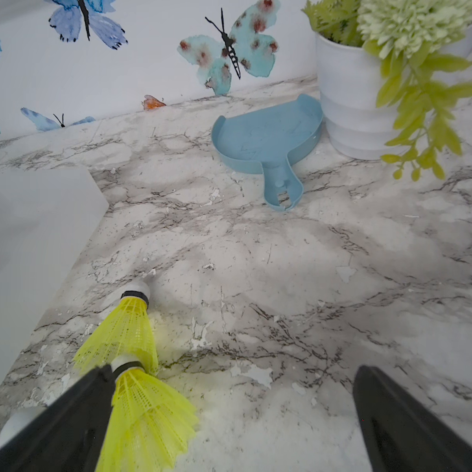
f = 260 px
Would an arrow drawn from the gripper pointing toward the blue dustpan at (262,140) aim to the left or right?
Options: right | left
-> right
For the blue dustpan at (262,140) to have a smaller x coordinate than the neon yellow-green plastic shuttlecock at (123,335), which way must the x-axis increase across the image: right or left?
Options: left | right
-> left
If the lens is focused on the blue dustpan at (262,140), should I tell the photographer to turn the focus farther or nearer to sharpen the neon yellow-green plastic shuttlecock at (123,335)?
Options: farther | nearer
-> nearer
A caption banner slides in from one edge of the photo. From which edge, bottom or top, must it come to cover the neon yellow-green plastic shuttlecock at (123,335) before the blue dustpan at (262,140)?
Options: top | bottom
-> bottom
Which of the gripper's sides, left or right, faces the neon yellow-green plastic shuttlecock at (123,335) from the wrist camera's view?
Options: left | right
-> left
To focus on the blue dustpan at (262,140) instead of the neon yellow-green plastic shuttlecock at (123,335), should a photographer set the lens farther or nearer?
Options: nearer | farther
-> farther
